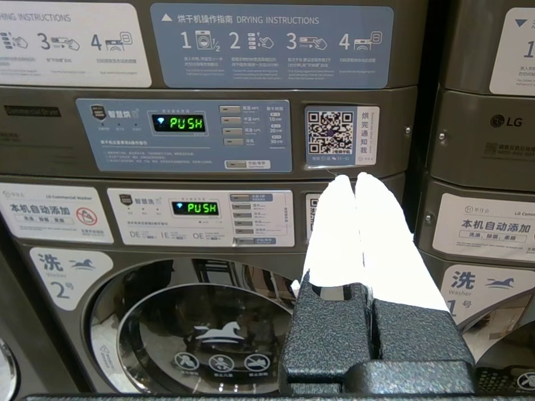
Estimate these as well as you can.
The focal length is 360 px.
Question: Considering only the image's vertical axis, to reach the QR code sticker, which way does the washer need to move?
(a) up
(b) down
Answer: (a) up

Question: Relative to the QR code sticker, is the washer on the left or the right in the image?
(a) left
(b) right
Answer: (a) left

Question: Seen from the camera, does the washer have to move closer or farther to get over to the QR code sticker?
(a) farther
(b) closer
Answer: (b) closer

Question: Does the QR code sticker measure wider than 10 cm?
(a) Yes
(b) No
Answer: (b) No

